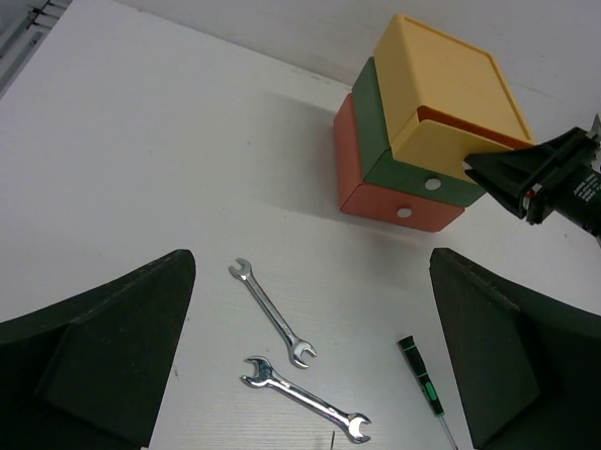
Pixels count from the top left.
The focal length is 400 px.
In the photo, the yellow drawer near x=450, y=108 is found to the right of the gripper.
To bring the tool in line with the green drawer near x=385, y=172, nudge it right.
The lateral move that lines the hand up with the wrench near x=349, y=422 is 3.1 cm to the right.
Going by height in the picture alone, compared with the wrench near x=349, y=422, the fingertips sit higher.
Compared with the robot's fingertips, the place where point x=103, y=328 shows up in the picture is lower.
